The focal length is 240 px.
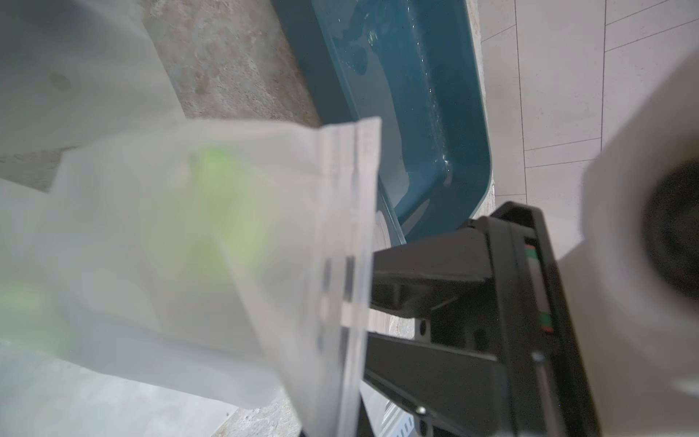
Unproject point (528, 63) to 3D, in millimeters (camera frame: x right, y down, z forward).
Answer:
(378, -310, 488)

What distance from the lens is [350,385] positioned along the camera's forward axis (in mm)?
77

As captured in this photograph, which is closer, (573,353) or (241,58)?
(573,353)

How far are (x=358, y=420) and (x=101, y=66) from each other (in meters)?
0.232

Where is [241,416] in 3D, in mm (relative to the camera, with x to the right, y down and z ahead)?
(-92, 163, 228)

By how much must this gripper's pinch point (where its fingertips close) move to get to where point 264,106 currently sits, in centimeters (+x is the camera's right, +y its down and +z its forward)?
(-6.9, -15.5, 12.8)

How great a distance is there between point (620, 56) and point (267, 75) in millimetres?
583

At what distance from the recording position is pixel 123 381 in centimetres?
17.2

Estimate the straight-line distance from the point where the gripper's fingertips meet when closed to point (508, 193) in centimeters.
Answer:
69.1

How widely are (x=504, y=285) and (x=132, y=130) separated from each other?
228mm

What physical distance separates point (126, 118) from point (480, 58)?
0.625m

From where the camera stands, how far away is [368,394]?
13.11 inches

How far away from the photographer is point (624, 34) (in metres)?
0.398

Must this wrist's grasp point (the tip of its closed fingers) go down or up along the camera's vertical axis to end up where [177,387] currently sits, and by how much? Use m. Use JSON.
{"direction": "down", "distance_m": 0.065}

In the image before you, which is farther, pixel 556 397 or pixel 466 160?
pixel 466 160

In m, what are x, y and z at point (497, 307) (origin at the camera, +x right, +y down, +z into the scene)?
(0.048, 0.023, 0.075)

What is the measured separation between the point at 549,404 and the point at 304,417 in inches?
2.71

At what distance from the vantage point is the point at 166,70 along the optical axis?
0.177 m

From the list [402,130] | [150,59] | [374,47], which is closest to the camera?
[150,59]

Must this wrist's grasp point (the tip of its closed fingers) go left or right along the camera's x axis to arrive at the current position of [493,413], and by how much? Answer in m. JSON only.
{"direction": "right", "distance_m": 0.040}

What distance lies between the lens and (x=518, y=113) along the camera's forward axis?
0.534 metres

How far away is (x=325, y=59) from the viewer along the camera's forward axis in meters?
0.204

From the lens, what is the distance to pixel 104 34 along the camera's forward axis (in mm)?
156

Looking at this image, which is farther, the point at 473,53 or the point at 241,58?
the point at 473,53

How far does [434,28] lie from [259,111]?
0.903 ft

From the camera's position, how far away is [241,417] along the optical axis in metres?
0.228

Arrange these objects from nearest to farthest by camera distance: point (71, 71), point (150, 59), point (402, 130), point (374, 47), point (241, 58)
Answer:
point (71, 71), point (150, 59), point (241, 58), point (374, 47), point (402, 130)
